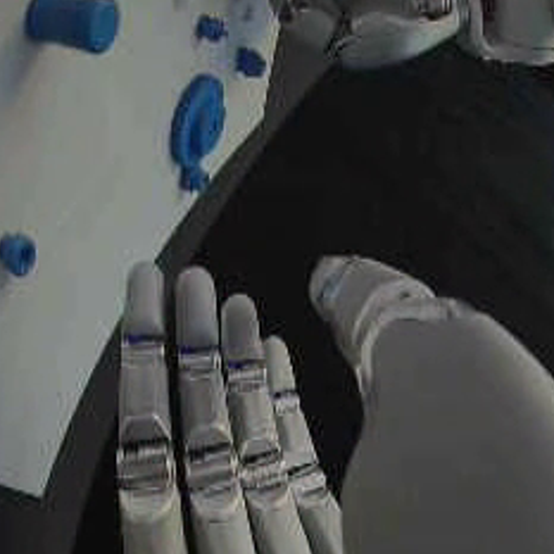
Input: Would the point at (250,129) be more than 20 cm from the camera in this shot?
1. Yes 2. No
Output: 1.
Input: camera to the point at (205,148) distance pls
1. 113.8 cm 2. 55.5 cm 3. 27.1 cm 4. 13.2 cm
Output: 3.
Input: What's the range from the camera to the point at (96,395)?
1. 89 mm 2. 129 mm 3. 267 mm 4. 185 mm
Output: 3.
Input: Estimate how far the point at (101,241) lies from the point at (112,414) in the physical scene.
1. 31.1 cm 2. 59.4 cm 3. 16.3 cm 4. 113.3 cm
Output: 3.
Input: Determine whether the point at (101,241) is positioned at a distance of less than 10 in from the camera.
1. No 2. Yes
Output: 2.
